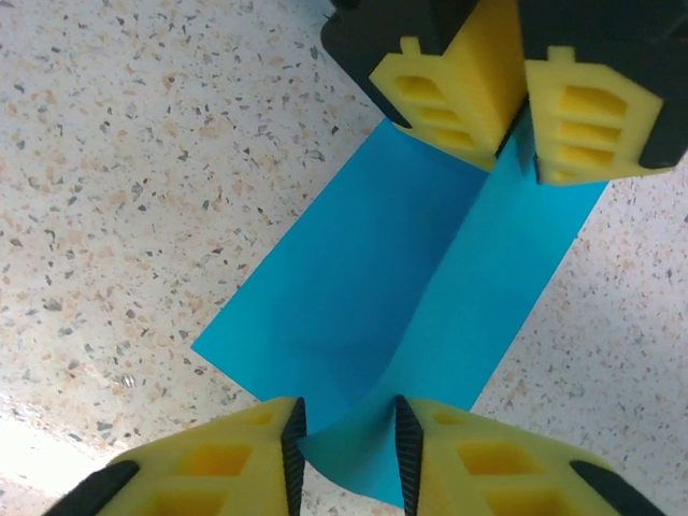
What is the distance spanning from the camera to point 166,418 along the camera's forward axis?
12.7 centimetres

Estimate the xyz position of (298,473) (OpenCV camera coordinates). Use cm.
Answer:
(-1.0, 4.4, 8.6)

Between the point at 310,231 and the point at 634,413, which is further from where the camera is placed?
the point at 634,413

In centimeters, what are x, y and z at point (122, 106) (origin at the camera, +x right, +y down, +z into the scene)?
(-7.0, -4.9, 13.1)

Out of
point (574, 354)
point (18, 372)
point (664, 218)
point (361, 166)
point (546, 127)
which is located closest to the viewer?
point (546, 127)

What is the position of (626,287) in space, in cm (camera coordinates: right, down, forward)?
(12.7, 1.1, 18.9)

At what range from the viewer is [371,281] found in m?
0.15

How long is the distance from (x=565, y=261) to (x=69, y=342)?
186mm

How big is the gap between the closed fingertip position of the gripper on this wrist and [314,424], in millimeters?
53

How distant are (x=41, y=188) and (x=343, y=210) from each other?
9.3 cm

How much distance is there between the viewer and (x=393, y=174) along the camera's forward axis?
0.16 meters

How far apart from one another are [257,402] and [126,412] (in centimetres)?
3.8

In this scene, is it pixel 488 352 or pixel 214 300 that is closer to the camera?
pixel 214 300

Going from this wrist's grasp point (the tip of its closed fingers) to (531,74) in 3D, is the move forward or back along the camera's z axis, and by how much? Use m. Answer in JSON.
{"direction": "back", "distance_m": 0.028}

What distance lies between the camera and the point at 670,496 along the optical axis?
185mm

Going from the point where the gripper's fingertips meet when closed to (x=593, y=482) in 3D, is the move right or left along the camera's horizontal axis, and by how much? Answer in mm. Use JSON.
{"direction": "right", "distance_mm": 32}

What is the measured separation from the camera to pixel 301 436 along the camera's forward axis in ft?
0.29

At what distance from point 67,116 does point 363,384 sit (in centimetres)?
12.7

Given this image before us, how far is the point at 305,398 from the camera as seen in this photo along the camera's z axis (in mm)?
141

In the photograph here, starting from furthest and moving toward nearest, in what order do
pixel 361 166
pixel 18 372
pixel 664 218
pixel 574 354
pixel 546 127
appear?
pixel 664 218
pixel 574 354
pixel 361 166
pixel 18 372
pixel 546 127

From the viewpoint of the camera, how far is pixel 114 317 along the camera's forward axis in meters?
0.12

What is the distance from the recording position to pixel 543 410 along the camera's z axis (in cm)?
16.9

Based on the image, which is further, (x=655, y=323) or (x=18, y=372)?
(x=655, y=323)

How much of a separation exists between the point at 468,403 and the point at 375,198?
8.4 cm

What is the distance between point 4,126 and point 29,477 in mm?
100

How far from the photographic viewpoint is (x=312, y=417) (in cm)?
14.1

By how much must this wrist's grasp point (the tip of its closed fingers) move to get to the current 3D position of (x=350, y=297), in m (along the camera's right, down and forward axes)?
(0.001, -0.022, 0.055)
